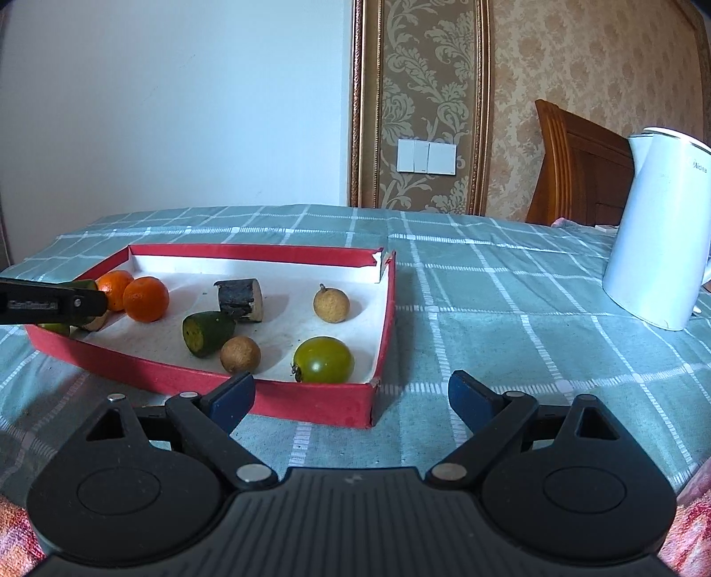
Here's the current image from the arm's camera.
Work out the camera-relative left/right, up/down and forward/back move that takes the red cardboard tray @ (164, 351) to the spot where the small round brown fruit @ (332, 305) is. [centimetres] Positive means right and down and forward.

13, -4, 3

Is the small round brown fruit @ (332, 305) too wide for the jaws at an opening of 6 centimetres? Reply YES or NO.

NO.

